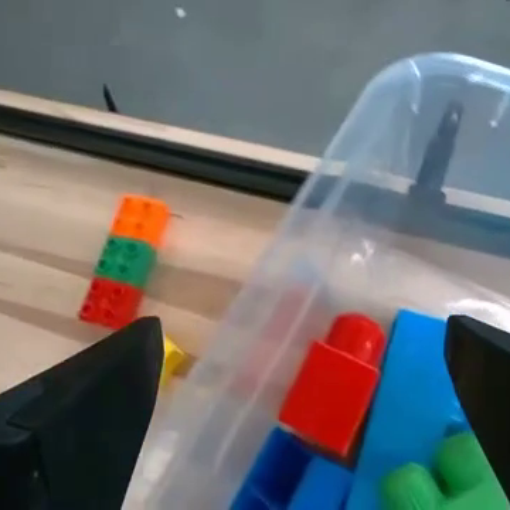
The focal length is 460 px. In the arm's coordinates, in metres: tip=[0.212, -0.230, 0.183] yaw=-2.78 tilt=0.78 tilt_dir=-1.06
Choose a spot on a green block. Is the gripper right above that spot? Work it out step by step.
Green block: at (125, 264)
Going straight down, the gripper lands at: (323, 387)
Error right in the image: about -0.134 m
Error up in the image: about 0.095 m
Image right, in the arm's axes = (cos(yaw), sin(yaw)) = (cos(-2.78), sin(-2.78)) = (-0.935, -0.354)
Image up, in the arm's axes = (-sin(yaw), cos(yaw)) = (0.354, -0.935)
Move = error right * image right + error up * image up = -0.134 * (-0.935, -0.354) + 0.095 * (0.354, -0.935) = (0.159, -0.041) m
Goal = tip + move = (0.212, -0.230) + (0.159, -0.041) = (0.371, -0.271) m
Length of the move = sqrt(0.159^2 + (-0.041)^2) = 0.164 m
Lined up (within 0.02 m)? 0.164 >= 0.02, so no
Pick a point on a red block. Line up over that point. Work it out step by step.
Red block: at (112, 299)
Going straight down, the gripper lands at: (323, 387)
Error right in the image: about -0.140 m
Error up in the image: about 0.070 m
Image right, in the arm's axes = (cos(yaw), sin(yaw)) = (cos(-2.78), sin(-2.78)) = (-0.935, -0.354)
Image up, in the arm's axes = (-sin(yaw), cos(yaw)) = (0.354, -0.935)
Move = error right * image right + error up * image up = -0.140 * (-0.935, -0.354) + 0.070 * (0.354, -0.935) = (0.156, -0.016) m
Goal = tip + move = (0.212, -0.230) + (0.156, -0.016) = (0.368, -0.246) m
Length of the move = sqrt(0.156^2 + (-0.016)^2) = 0.157 m
Already lined up (within 0.02 m)? 0.157 >= 0.02, so no
